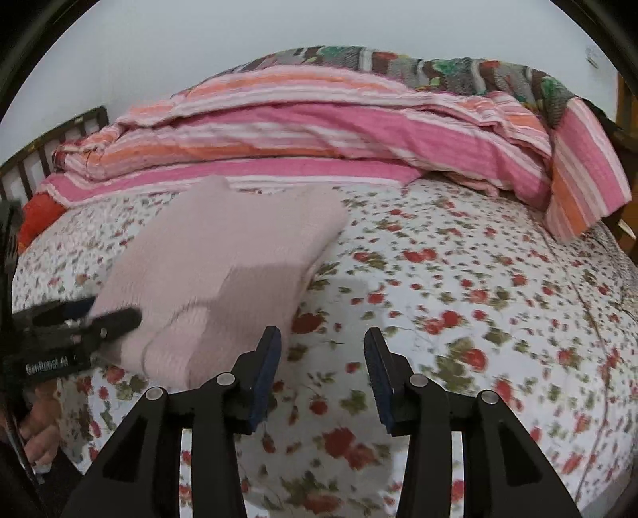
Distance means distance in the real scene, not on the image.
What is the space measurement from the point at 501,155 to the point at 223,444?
0.532 metres

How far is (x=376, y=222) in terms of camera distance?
0.994 feet

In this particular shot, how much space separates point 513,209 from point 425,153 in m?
0.211

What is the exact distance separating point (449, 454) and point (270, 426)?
11.6 cm

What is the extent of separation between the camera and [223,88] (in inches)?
15.13

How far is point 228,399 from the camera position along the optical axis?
0.225 feet

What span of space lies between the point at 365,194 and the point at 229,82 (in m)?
0.397

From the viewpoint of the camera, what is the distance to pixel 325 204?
24.1cm

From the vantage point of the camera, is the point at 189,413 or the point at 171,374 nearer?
the point at 189,413

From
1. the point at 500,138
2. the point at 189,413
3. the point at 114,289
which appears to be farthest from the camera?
the point at 500,138

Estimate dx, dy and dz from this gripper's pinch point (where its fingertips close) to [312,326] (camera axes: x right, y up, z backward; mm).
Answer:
(-9, -4, -50)

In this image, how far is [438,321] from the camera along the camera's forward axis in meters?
0.177

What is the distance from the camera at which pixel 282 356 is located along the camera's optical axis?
0.520ft

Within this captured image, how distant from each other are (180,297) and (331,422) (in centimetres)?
13.5

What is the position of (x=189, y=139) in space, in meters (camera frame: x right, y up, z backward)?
(-0.296, 0.290, -0.425)

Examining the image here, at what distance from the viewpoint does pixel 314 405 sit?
0.135m

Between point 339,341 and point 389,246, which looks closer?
point 339,341

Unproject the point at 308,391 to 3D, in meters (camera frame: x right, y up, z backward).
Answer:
(-0.010, -0.075, -0.141)

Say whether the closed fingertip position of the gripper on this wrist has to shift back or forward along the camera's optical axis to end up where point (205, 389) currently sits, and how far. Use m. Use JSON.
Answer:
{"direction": "back", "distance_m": 0.061}

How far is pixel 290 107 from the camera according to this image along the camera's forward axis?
0.380 meters

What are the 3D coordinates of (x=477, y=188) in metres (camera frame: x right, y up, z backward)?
(0.308, 0.166, -0.403)

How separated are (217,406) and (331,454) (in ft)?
0.305

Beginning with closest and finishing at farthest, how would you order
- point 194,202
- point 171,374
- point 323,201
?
point 171,374 < point 323,201 < point 194,202

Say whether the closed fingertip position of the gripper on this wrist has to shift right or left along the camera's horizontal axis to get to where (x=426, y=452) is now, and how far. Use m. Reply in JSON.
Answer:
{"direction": "right", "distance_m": 0.025}

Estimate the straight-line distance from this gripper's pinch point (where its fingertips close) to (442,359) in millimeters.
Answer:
88

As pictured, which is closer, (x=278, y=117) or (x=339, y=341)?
(x=339, y=341)

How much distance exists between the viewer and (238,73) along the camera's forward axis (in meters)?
0.405
